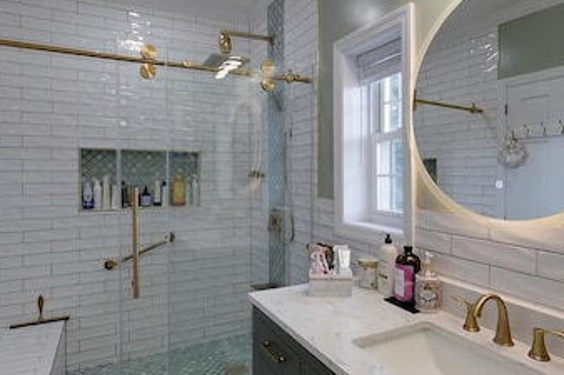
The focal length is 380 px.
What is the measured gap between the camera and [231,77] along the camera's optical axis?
2.49 meters

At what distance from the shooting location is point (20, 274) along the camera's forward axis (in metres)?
2.79

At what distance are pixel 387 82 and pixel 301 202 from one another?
95cm

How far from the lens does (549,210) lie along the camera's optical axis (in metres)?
1.01

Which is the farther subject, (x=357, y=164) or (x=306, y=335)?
(x=357, y=164)

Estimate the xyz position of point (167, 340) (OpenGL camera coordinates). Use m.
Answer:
(-0.76, -1.04, -2.69)

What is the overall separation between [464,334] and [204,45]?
9.41 feet

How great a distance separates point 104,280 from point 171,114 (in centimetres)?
143

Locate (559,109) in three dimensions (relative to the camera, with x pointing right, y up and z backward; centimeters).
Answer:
(78, 22, -99)

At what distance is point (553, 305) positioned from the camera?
1001mm

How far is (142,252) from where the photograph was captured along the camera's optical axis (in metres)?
2.83

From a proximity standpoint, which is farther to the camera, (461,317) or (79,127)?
(79,127)

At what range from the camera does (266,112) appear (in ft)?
8.54

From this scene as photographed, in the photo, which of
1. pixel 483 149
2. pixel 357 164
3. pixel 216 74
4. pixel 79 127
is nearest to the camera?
pixel 483 149

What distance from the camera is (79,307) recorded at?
291cm

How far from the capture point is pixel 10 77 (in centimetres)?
272

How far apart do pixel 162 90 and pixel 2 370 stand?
5.81 feet

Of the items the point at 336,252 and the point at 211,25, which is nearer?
the point at 336,252

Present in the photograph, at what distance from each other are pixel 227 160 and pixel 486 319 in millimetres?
1859

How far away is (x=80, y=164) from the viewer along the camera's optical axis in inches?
115

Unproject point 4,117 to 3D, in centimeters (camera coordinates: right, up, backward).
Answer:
(-187, 49, -272)

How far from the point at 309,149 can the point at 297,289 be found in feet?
3.10

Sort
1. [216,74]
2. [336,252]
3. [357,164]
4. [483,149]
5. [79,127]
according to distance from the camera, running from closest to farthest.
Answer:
[483,149]
[336,252]
[357,164]
[216,74]
[79,127]
